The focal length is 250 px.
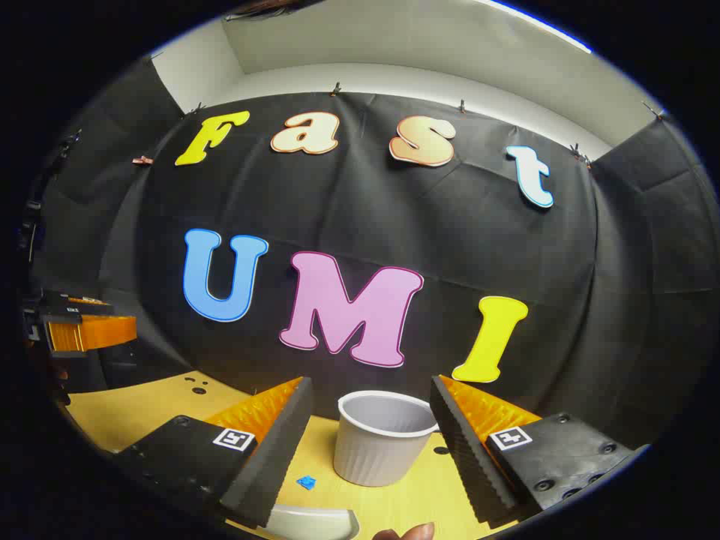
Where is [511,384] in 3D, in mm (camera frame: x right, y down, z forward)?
(476, 409, 566)

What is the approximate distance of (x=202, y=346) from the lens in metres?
0.717

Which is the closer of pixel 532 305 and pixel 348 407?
pixel 348 407

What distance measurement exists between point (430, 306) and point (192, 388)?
0.904m

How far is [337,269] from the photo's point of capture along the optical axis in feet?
2.132

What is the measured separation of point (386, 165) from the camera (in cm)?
65.4

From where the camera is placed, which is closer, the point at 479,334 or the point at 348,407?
the point at 348,407

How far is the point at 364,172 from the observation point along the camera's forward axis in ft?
2.142

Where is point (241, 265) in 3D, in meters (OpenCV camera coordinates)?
(-0.365, -0.016, 0.680)

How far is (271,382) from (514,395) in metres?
0.810

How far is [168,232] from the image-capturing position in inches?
29.21

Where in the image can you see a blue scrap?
(305,482)

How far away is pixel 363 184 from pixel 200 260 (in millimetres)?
610

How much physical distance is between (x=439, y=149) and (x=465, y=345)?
675 millimetres

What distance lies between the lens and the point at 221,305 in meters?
0.689

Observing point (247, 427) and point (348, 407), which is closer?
point (247, 427)

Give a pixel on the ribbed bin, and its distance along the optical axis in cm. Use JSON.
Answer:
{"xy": [382, 439], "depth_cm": 31.7}

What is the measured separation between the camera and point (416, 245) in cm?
62.9

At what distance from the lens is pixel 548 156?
0.575m
